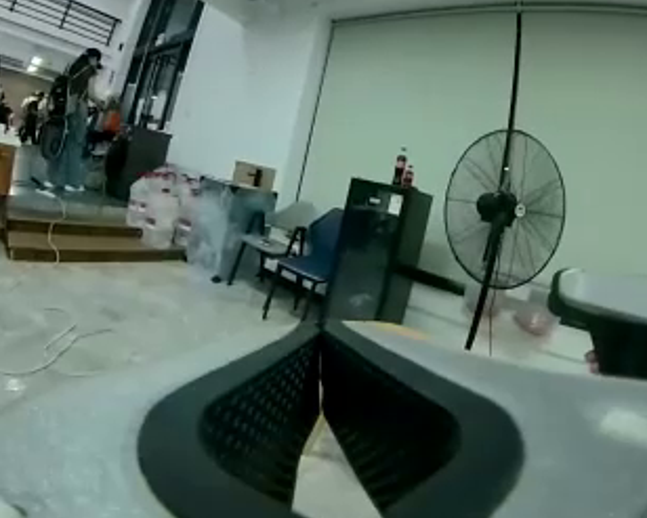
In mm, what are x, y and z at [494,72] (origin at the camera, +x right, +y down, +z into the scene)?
(1262, -1273, 1836)

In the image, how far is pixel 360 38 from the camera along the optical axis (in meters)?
2.418

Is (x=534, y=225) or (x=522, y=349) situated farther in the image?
(x=522, y=349)

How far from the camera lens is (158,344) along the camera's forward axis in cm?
157.0

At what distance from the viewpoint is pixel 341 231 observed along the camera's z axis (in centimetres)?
184.0

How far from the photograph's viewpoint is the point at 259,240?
2.458 m

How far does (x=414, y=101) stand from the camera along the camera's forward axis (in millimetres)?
2228

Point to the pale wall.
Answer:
[622,120]

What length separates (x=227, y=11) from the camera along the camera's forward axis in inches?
105.31

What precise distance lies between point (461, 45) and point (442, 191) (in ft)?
3.850

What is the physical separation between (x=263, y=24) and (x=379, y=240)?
9.373ft

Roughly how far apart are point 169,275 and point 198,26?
142.60 inches

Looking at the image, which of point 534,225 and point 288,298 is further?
point 288,298

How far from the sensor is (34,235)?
6.275 feet

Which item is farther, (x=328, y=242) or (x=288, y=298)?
(x=288, y=298)

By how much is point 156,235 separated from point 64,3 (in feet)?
15.218

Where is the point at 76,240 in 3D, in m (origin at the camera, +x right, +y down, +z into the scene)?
(-1.925, -0.043, 2.149)

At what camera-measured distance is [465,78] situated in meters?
1.970
